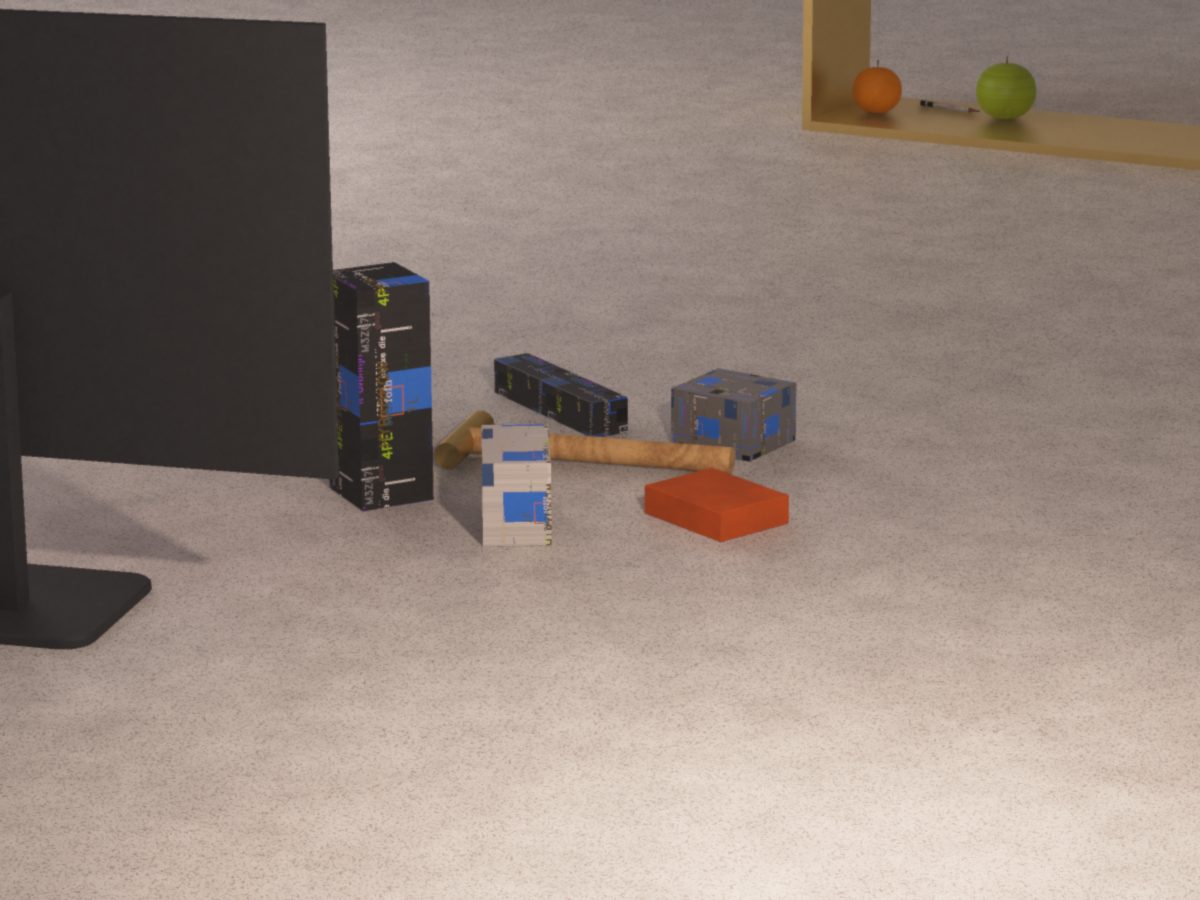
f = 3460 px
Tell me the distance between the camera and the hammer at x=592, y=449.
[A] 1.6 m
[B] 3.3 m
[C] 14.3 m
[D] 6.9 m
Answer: [B] 3.3 m
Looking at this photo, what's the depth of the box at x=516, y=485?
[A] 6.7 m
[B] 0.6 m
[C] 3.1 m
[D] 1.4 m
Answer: [C] 3.1 m
